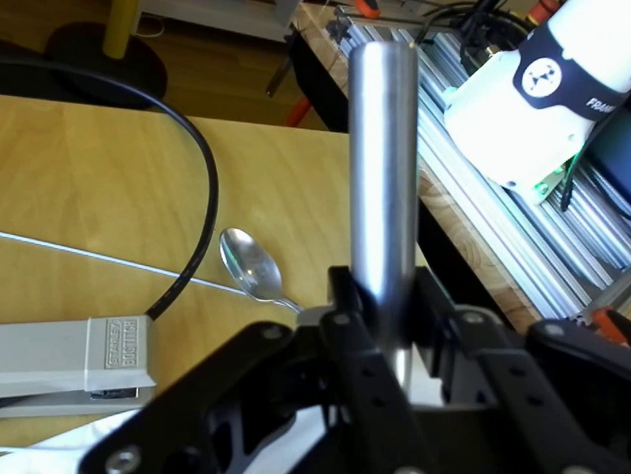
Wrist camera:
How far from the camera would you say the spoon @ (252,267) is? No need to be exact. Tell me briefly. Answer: Approximately 350 millimetres.
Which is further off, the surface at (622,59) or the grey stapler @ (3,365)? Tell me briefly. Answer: Farther: the surface at (622,59)
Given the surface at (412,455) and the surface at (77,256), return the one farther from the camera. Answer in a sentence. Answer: The more distant is the surface at (77,256).
